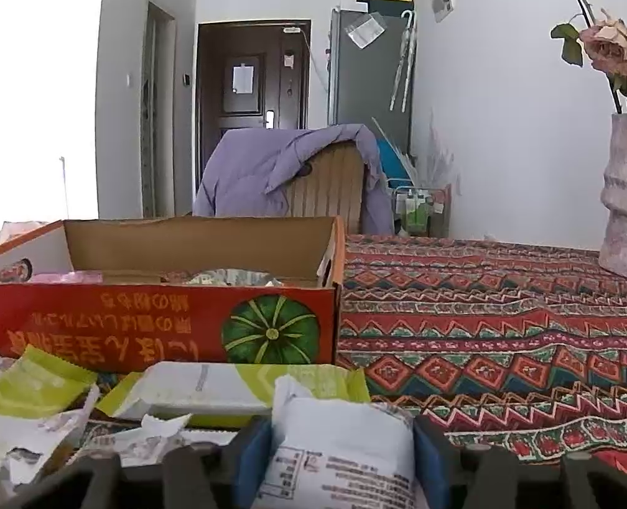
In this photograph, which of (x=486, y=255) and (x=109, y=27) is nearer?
(x=486, y=255)

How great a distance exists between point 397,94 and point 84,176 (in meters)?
2.104

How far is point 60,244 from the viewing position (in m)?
0.488

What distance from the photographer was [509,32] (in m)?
1.318

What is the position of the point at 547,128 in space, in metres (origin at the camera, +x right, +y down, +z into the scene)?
(0.615, -0.357, 1.098)

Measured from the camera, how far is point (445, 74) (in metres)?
2.153

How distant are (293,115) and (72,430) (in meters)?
4.801

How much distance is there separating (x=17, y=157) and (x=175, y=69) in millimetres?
1899

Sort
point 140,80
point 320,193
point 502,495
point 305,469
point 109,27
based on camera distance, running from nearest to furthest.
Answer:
1. point 502,495
2. point 305,469
3. point 320,193
4. point 109,27
5. point 140,80

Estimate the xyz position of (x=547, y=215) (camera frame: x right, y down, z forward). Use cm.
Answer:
(61.0, -11.8, 110.7)

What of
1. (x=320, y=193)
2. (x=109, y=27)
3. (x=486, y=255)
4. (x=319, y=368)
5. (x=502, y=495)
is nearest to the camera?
(x=502, y=495)

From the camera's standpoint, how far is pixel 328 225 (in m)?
0.485

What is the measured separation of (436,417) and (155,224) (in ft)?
1.215

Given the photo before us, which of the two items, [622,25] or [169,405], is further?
[622,25]

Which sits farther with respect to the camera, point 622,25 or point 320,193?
point 320,193

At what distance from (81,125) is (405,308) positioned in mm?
2794

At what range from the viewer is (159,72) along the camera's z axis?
381.7cm

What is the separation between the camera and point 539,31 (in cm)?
110.0

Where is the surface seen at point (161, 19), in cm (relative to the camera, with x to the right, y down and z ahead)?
(-137.6, -215.5, 364.5)

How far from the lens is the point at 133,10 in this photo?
289.9 centimetres

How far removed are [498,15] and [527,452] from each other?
1613 millimetres

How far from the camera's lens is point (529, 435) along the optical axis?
0.232 metres

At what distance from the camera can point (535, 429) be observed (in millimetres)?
236
